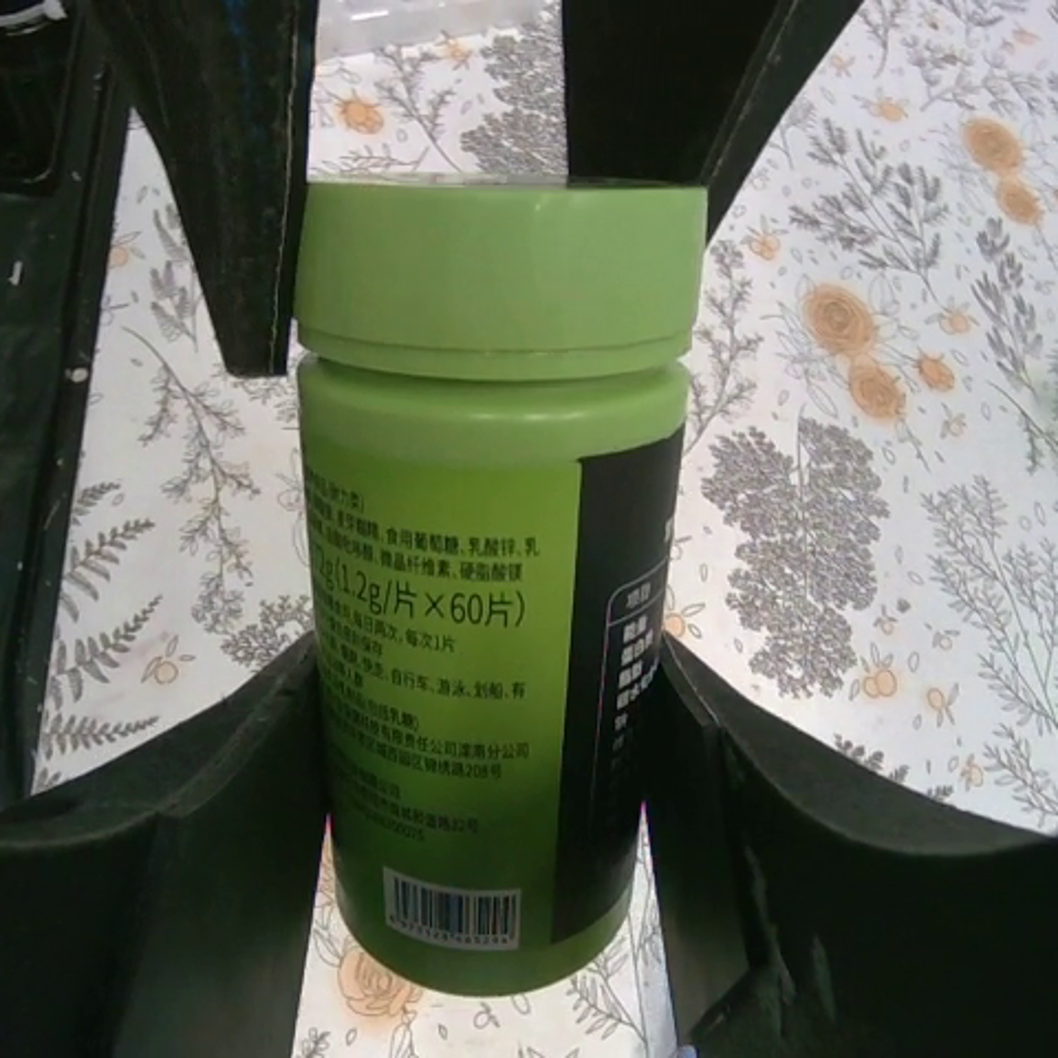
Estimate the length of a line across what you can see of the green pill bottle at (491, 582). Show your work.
True size: about 4.5 cm
Edges: (311, 567), (662, 598)
Size in the image = sqrt((662 - 311)^2 + (598 - 567)^2) = 352 px
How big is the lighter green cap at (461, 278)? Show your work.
True size: about 4.5 cm
Edges: (298, 275), (697, 283)
Size in the image = sqrt((697 - 298)^2 + (283 - 275)^2) = 399 px
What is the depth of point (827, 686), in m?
0.35
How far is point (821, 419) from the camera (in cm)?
40.0
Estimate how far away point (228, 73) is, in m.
0.08
